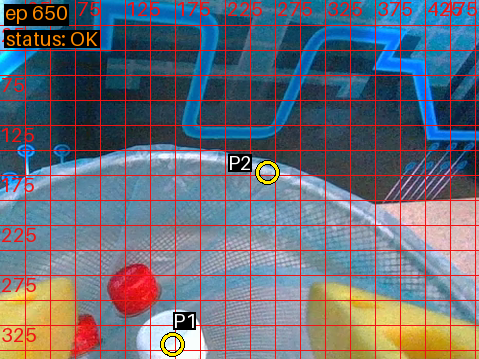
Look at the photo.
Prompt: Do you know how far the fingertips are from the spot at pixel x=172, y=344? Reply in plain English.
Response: The gap between the jaw tips and the spot at pixel x=172, y=344 is about 0.110m.

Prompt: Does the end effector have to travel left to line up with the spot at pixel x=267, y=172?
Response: no

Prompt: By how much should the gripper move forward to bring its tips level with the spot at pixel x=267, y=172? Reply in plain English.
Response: Depth-wise, along the approach, the spot at pixel x=267, y=172 lies in front of the fingers by 0.133m.

